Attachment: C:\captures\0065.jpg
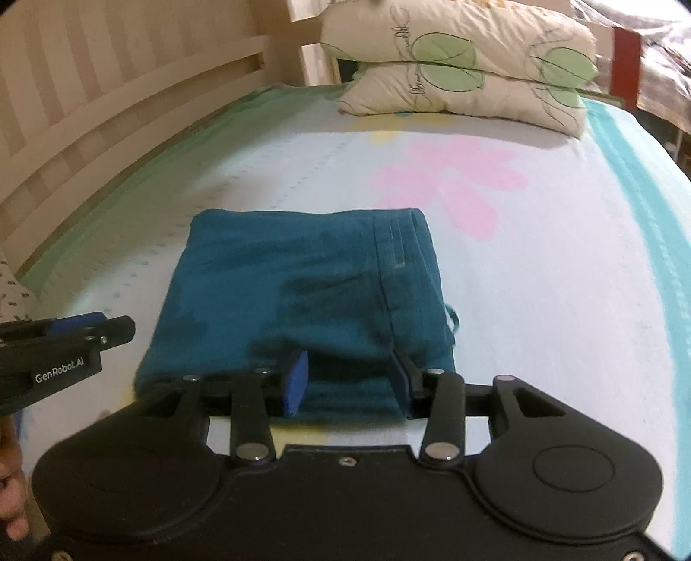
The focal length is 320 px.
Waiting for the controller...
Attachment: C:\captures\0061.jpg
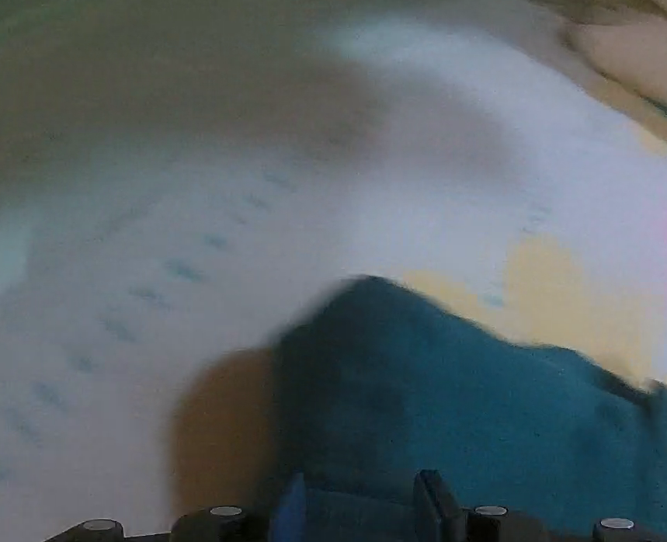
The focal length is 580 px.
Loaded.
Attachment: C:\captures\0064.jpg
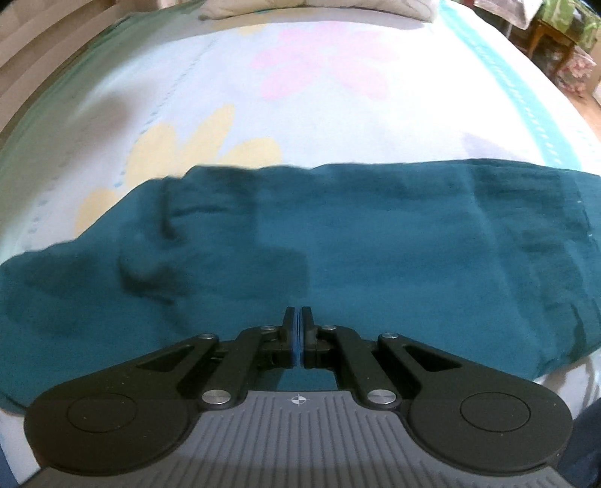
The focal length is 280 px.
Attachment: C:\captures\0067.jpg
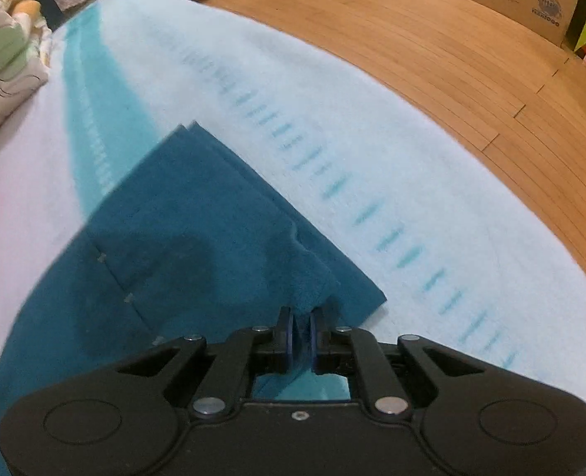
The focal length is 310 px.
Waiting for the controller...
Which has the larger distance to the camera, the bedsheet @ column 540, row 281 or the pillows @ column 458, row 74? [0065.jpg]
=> pillows
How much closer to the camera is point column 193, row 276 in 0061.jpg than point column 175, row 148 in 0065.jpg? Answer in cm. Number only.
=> 46.9
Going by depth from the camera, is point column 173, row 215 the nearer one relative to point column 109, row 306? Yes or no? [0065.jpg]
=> no
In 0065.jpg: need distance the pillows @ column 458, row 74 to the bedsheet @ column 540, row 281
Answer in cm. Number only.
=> 50.3
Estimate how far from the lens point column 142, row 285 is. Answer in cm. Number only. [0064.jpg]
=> 18.4
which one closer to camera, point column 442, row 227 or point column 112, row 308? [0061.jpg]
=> point column 112, row 308
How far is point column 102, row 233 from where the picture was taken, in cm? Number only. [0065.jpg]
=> 56.3
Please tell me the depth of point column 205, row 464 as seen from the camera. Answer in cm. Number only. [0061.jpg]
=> 26.2
